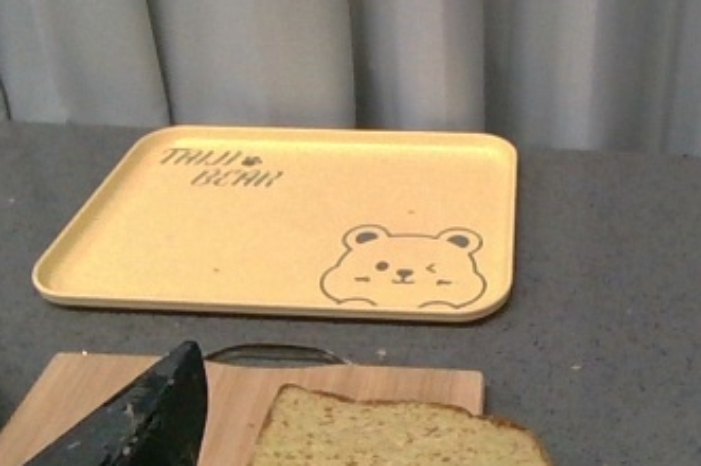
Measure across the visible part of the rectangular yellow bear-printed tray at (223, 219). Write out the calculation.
Real size ≈ 31.4 cm
Opposite edges: (77, 214), (513, 229)
Apparent size = √((513 − 77)² + (229 − 214)²) = 436 px
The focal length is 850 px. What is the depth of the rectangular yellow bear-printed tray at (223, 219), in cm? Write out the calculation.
Depth = focal length × real size / apparent size = 850 × 31.4 / 436 = 61.2 cm
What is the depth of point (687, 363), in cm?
49.0
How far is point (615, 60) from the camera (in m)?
0.69
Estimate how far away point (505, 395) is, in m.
0.47
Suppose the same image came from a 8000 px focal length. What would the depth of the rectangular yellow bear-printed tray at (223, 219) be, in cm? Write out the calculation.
Depth = focal length × real size / apparent size = 8000 × 31.4 / 436 = 576.1 cm
